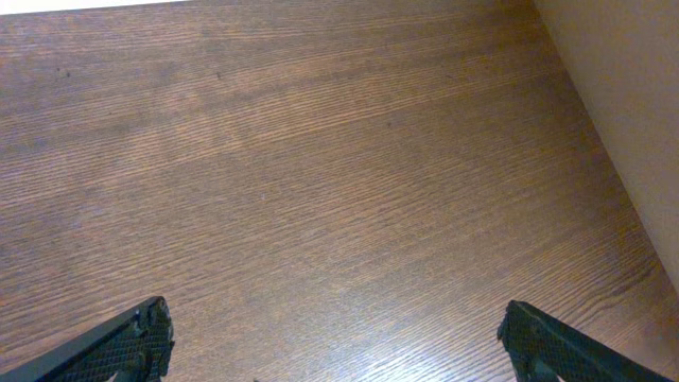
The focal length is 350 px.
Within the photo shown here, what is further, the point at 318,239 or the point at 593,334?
the point at 593,334

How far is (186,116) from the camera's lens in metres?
0.29

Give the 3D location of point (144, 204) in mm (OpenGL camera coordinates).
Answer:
(-145, -11, -260)

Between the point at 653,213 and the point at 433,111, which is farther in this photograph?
the point at 653,213

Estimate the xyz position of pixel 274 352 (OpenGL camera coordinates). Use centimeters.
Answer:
(-4.7, -12.3, -25.8)

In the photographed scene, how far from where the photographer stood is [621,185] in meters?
0.43

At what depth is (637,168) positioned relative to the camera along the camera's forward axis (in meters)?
0.41

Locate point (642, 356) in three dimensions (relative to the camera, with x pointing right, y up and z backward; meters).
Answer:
(0.324, -0.176, -0.362)

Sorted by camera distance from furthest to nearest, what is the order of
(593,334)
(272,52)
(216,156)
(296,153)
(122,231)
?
1. (593,334)
2. (272,52)
3. (296,153)
4. (216,156)
5. (122,231)

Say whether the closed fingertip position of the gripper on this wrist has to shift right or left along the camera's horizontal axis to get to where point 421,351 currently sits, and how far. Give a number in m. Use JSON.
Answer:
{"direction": "right", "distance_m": 0.073}

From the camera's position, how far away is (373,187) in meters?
0.32

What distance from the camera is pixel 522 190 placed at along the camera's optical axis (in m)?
0.38

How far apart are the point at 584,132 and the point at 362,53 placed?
304 millimetres

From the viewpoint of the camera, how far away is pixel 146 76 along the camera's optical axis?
0.937 feet

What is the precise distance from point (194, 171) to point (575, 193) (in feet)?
1.35

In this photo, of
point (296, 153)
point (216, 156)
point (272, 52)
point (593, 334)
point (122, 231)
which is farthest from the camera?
point (593, 334)

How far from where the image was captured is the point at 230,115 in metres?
0.30

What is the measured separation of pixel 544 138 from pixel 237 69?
1.165ft

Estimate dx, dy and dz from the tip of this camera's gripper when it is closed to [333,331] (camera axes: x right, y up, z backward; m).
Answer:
(-0.002, -0.079, -0.180)

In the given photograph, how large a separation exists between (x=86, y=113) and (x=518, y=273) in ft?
1.35

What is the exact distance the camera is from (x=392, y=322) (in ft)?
0.95

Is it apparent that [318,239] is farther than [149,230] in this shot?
Yes

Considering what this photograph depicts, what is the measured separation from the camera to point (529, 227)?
36.4cm

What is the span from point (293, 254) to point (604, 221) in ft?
1.21

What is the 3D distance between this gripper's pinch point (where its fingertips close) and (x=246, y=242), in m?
0.19

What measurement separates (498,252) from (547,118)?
0.637 ft

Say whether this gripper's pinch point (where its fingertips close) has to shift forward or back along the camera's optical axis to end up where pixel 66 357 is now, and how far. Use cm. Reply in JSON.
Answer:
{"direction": "back", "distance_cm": 3.4}
